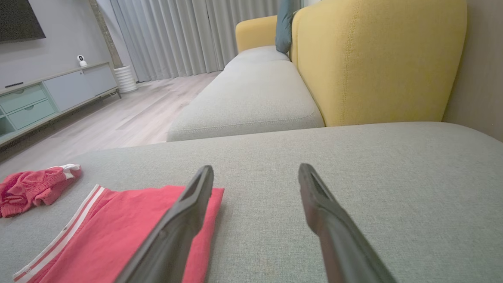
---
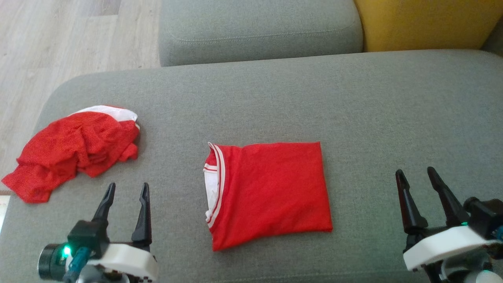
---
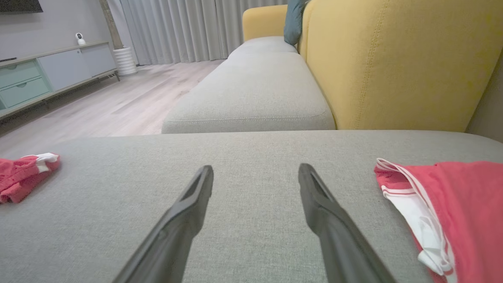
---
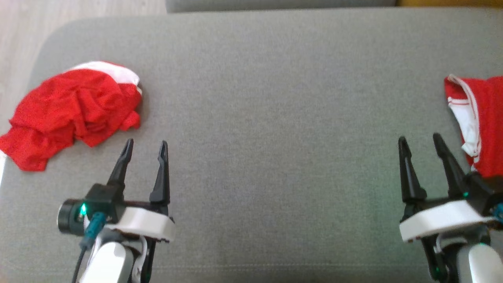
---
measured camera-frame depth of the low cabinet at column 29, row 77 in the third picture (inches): 71.4
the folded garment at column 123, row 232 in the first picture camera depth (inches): 10.1
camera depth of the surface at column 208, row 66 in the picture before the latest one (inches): 126.8
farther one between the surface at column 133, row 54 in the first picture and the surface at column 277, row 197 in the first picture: surface at column 133, row 54 in the first picture
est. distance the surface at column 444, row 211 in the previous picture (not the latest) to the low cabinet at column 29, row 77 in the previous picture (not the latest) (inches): 108.7
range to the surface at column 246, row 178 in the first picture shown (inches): 14.0
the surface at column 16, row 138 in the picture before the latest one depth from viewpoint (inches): 60.6
